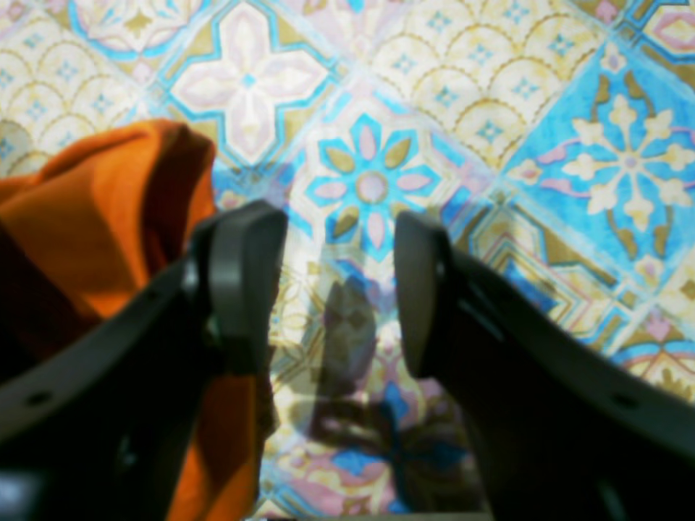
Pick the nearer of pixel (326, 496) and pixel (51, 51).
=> pixel (326, 496)
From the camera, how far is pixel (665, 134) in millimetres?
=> 200 millimeters
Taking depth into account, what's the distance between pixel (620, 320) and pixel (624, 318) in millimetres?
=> 2 millimeters
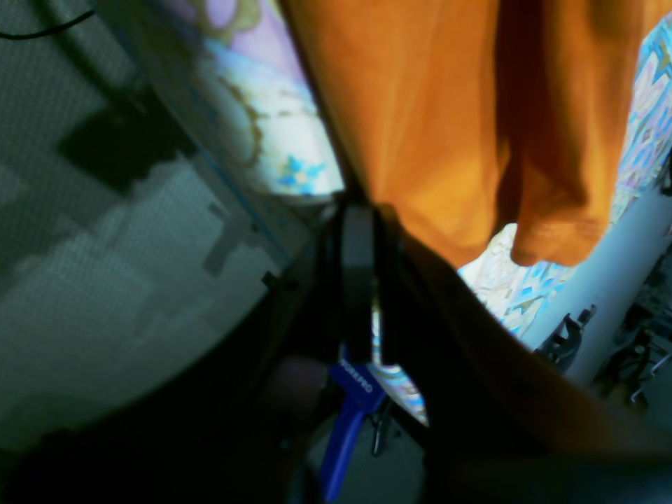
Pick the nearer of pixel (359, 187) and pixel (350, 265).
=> pixel (350, 265)
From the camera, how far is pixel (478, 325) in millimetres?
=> 71 millimeters
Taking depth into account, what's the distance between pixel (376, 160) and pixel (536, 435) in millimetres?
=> 80 millimeters
